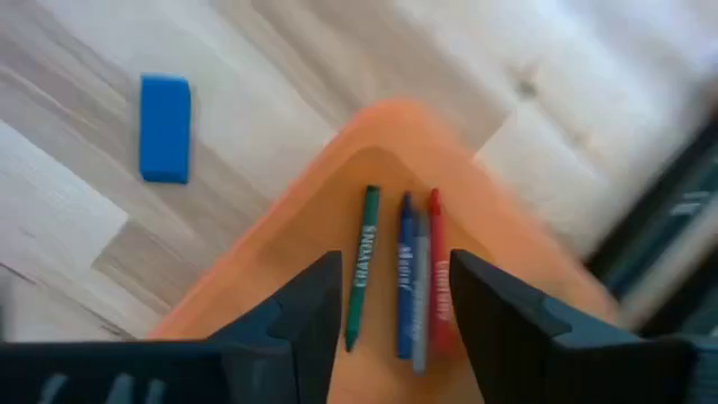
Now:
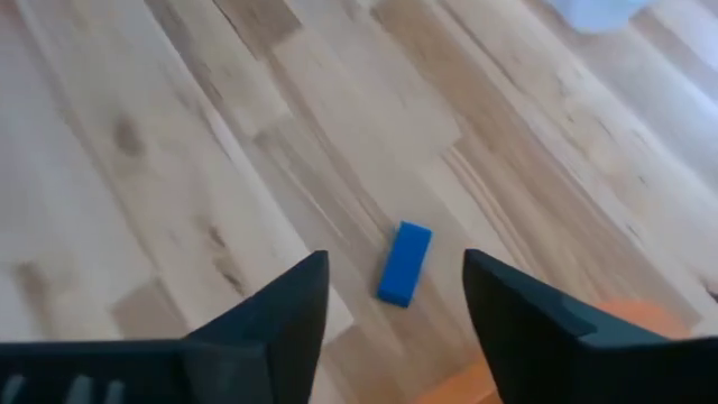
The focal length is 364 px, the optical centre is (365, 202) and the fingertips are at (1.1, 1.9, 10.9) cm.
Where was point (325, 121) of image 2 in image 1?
out of view
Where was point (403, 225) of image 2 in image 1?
[145, 78]
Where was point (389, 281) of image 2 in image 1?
[153, 156]
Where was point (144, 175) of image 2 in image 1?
out of view
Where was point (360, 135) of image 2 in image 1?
out of view
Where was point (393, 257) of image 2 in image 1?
[144, 125]
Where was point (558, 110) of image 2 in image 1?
out of view
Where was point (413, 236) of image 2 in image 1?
[165, 92]
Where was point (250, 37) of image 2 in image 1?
out of view
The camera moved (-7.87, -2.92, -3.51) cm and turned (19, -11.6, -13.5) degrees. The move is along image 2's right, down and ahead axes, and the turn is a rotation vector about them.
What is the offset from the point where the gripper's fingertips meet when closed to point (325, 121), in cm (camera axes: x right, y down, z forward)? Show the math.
In image 1: out of view, so can't triangulate
Depth by eye ≈ 25.3 cm
Right of the camera = (x - centre x) × depth / focal length = (325 - 365) × 25.3 / 364 = -2.8 cm
Down from the camera = (y - centre y) × depth / focal length = (121 - 202) × 25.3 / 364 = -5.6 cm
From the fingertips = (right, down, depth) - fingertips = (-2.8, -5.6, 25.3) - (1.1, 1.9, 10.9) = (-3.9, -7.5, 14.4) cm
Between the fingers? no
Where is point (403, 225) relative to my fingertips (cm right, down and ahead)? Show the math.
In image 1: (145, 78)
Lens distortion: small
Without the rotation = (145, 78) rotated by (-19, 11.6, 13.5) degrees = (262, 175)
Shift in x = 262 - 403 = -141 px
Pixels from centre = 262 - 365 = -103 px
Depth = (focal length × move right - pixels from centre × move ahead) / shift = (364 × (-7.87) - (-103) × (-3.51)) / (-141) = (-2864.68 - 361.53) / (-141) = -3226.21 / (-141) = 22.9 cm
Right of the camera = (x - centre x) × depth / focal length = (403 - 365) × 22.9 / 364 = 2.4 cm
Down from the camera = (y - centre y) × depth / focal length = (225 - 202) × 22.9 / 364 = 1.4 cm
From the fingertips = (right, down, depth) - fingertips = (2.4, 1.4, 22.9) - (1.1, 1.9, 10.9) = (1.3, -0.5, 12.0) cm
Between the fingers? no
